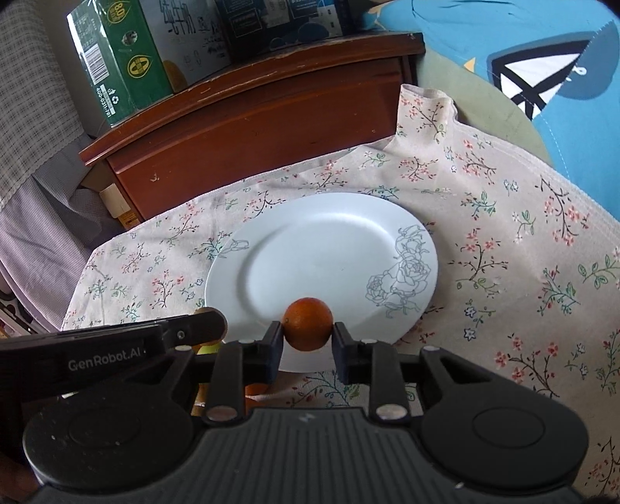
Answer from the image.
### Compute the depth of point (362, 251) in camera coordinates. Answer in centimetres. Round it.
approx. 26 centimetres

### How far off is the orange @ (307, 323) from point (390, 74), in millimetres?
approx. 337 millimetres

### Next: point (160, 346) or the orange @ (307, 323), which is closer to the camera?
point (160, 346)

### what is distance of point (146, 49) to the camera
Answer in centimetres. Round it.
approx. 23 centimetres

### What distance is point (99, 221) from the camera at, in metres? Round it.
approx. 0.51 metres

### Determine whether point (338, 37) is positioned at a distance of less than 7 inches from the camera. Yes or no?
no

